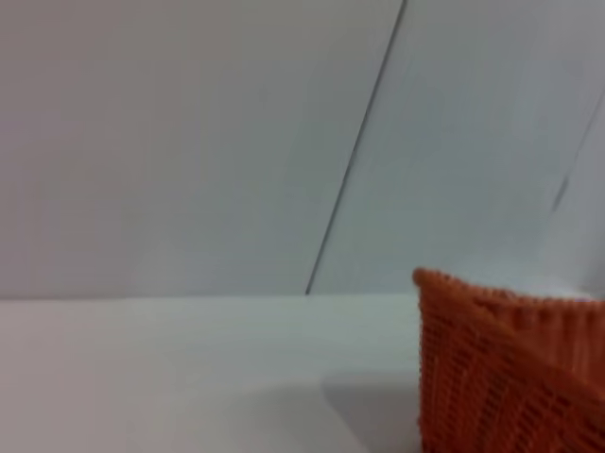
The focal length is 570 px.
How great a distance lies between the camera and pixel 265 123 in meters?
0.473

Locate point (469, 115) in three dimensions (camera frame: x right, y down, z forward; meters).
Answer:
(0.169, -0.111, 0.565)

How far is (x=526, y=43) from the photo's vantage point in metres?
0.556

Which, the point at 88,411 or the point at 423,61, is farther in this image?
the point at 423,61

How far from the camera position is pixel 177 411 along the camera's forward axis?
386 mm

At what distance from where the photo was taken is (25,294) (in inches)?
17.63

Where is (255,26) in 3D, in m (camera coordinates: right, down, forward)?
(-0.030, -0.152, 0.434)

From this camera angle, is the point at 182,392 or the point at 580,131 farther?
the point at 580,131

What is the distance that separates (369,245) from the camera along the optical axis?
58.7 cm

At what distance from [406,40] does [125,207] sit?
27.4 cm

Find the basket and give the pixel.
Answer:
[509, 377]

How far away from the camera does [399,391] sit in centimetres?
48.7

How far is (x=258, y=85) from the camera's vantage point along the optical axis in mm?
456

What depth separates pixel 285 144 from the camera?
0.490 meters

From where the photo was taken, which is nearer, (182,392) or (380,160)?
(182,392)

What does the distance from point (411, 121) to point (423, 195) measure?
86 mm

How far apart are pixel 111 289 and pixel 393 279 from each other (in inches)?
11.76

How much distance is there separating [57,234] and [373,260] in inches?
12.15
